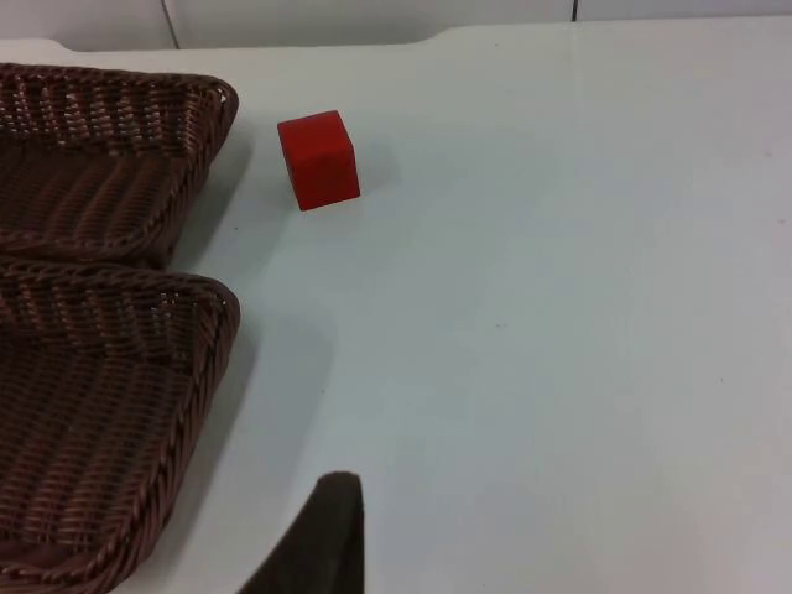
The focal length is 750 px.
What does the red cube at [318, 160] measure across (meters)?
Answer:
0.051 meters
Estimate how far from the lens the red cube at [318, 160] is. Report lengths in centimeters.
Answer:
55.2 centimeters
